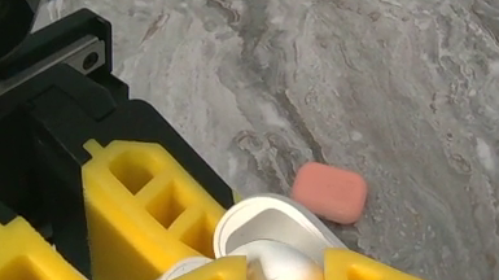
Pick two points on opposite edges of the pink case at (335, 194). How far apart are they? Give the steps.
Actual size ~ 5.9 cm
Edges: (295, 181), (365, 204)
Size in pixels = sqrt((365 - 295)**2 + (204 - 181)**2) = 74 px
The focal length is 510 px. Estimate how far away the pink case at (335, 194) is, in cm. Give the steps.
Depth = focal length * actual size / size in pixels = 510 * 5.9 / 74 = 40.7 cm
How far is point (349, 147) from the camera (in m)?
0.460
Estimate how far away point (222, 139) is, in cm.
47.0
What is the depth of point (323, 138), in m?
0.467
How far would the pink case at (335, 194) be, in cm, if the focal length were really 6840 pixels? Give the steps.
Depth = focal length * actual size / size in pixels = 6840 * 5.9 / 74 = 545.4 cm
